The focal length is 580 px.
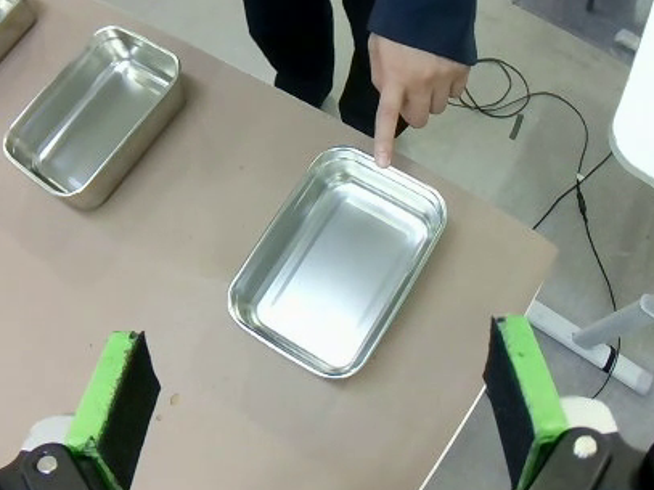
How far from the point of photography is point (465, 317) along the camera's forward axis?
1.674ft

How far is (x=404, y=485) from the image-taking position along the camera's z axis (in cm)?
46.4

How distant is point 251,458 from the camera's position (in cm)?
47.6

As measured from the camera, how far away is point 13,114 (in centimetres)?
60.1

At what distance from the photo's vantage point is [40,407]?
1.617ft

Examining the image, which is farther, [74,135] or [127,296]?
[74,135]

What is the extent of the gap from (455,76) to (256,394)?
0.33 metres

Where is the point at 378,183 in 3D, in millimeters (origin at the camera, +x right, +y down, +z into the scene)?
(47, -55, 522)

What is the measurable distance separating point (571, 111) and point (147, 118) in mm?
1430

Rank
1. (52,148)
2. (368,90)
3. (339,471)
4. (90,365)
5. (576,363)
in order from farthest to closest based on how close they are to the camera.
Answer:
(576,363)
(368,90)
(52,148)
(90,365)
(339,471)

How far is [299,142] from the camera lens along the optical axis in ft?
1.88

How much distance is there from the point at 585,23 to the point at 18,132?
70.25 inches

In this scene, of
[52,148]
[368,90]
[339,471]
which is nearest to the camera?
[339,471]

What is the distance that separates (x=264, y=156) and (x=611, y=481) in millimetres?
508

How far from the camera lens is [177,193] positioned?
0.56 metres

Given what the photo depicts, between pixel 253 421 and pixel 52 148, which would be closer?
pixel 253 421

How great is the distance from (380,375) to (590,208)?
1.24m

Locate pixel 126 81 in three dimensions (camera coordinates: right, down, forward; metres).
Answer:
(-0.224, -0.182, 0.604)

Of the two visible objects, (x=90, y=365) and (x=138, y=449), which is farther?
(x=90, y=365)

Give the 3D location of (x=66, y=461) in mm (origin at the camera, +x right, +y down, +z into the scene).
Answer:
(-47, 40, 93)

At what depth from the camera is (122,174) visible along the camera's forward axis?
1.820 ft

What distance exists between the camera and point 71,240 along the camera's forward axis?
0.55 metres
